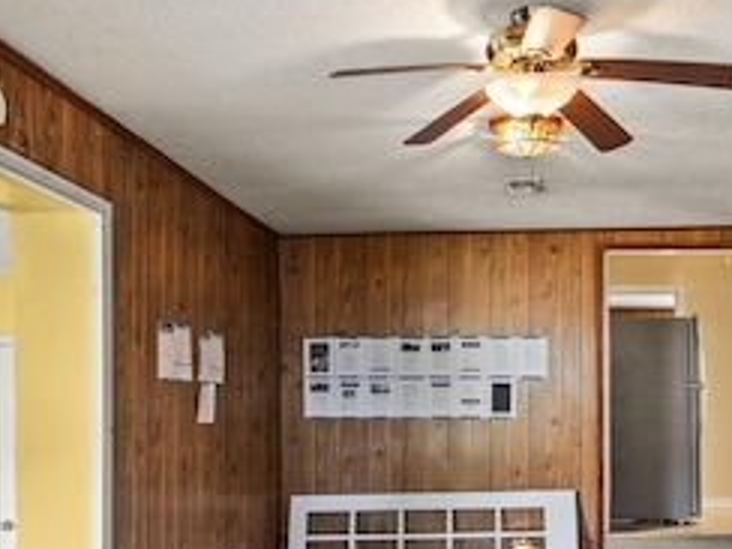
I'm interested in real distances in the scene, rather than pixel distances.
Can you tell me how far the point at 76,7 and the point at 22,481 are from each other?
6.11ft

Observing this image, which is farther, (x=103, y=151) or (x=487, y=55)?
(x=103, y=151)

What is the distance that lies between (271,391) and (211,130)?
232 cm

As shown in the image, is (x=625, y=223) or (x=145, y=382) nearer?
(x=145, y=382)

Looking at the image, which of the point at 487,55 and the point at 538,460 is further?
the point at 538,460

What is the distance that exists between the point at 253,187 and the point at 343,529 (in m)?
2.35

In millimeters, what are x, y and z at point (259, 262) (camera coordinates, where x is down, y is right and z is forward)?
(-35, -654, 5544)

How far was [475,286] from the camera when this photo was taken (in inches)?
224

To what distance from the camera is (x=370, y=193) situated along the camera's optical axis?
475 cm

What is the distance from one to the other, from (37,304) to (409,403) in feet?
8.91

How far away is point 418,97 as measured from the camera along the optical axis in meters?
3.24

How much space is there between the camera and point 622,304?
23.7 ft

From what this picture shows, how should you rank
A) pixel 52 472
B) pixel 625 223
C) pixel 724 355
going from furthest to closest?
pixel 724 355
pixel 625 223
pixel 52 472

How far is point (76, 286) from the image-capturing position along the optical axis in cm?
354

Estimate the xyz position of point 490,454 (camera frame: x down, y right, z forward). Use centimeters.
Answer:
(125, 87, 548)

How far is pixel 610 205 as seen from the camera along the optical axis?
4910mm

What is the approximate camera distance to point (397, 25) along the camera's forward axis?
2.67 meters

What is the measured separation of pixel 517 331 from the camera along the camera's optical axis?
18.3 ft

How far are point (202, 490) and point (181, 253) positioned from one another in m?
1.23

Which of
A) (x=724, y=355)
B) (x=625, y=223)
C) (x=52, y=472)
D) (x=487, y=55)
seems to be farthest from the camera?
(x=724, y=355)

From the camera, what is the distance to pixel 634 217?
17.1ft

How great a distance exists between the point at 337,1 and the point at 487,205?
2.60 m

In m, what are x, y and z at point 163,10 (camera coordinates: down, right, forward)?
(-0.74, -0.57, 2.68)
